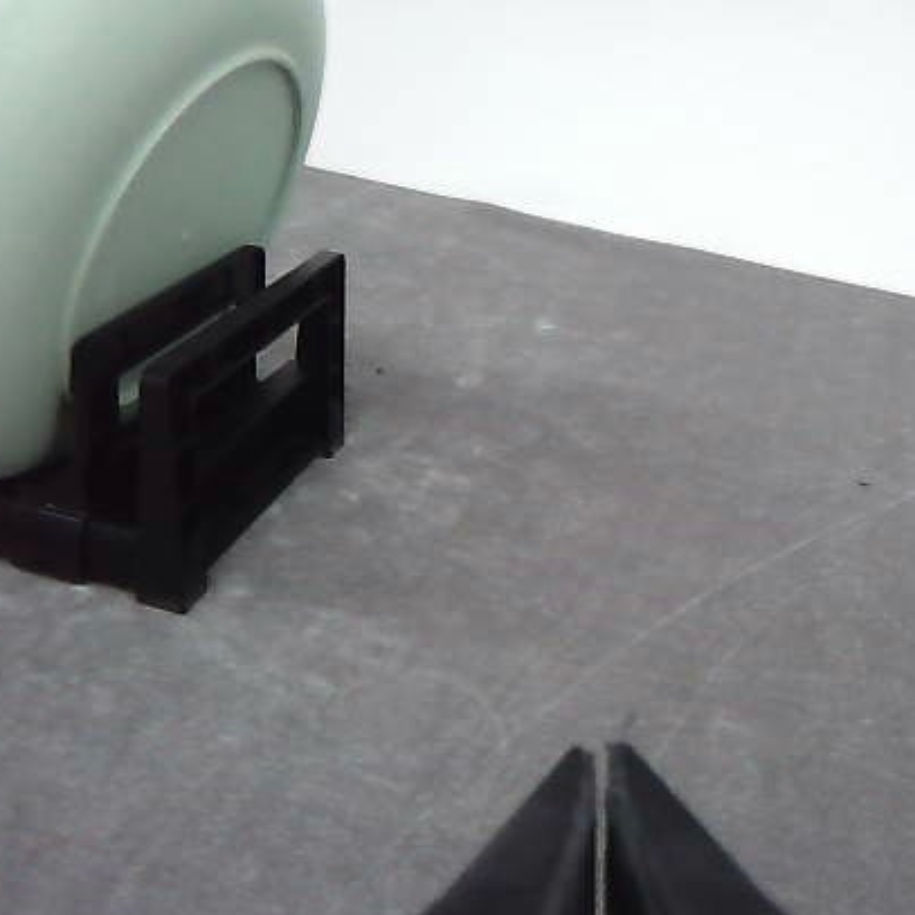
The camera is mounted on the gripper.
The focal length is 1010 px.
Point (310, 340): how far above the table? Its height is 5.3 cm.
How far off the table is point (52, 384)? It's 6.8 cm up.
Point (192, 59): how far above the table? Its height is 15.2 cm.
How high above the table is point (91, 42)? It's 15.8 cm up.
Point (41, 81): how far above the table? It's 15.1 cm up.
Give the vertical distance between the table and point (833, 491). Its height is 0.0 cm.
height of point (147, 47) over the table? It's 15.6 cm up.
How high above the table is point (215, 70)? It's 14.9 cm up.
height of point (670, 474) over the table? Its height is 0.0 cm.
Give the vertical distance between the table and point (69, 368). It's 7.1 cm up.
